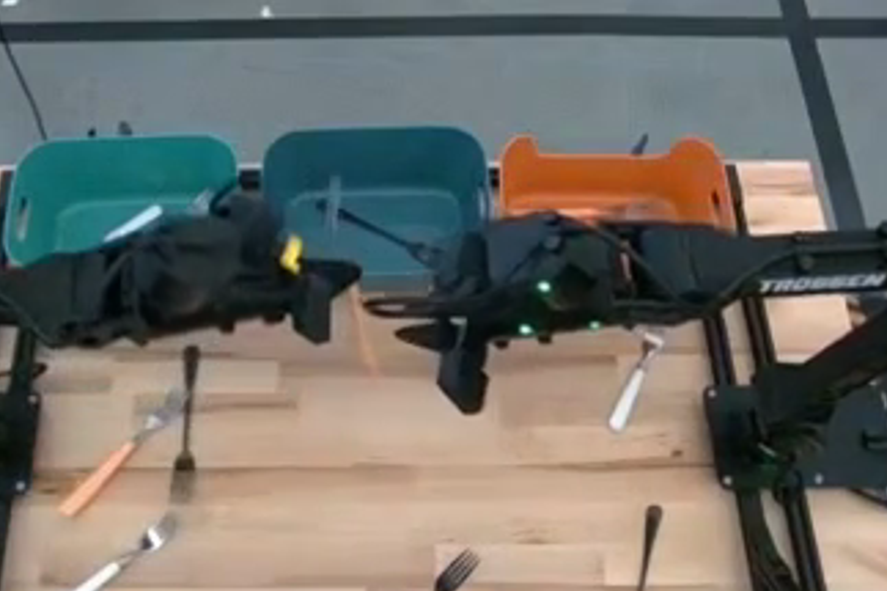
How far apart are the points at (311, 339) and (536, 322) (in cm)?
18.7
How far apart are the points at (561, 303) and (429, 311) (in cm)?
17.7
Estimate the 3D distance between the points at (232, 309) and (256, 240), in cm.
6.3
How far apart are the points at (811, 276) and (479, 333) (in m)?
0.259
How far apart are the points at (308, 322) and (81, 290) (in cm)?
18.5
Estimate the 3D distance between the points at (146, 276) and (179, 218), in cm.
5.4
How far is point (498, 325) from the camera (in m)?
0.740
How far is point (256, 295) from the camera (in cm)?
76.6
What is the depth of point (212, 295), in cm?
74.7
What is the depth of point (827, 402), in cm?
87.6
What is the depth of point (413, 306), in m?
0.820
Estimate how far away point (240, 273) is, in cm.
75.5
